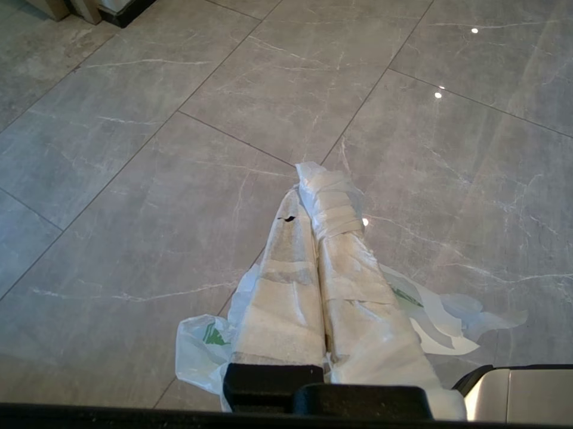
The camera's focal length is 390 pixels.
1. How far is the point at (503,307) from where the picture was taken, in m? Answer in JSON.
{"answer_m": 0.746}
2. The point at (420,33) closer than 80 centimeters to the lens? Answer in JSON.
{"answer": false}
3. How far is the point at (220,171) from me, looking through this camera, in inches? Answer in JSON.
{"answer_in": 35.8}
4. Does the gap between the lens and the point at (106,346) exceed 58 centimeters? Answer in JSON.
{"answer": true}
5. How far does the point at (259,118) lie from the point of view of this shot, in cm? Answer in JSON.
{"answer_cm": 98.2}
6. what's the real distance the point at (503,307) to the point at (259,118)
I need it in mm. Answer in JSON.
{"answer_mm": 685}
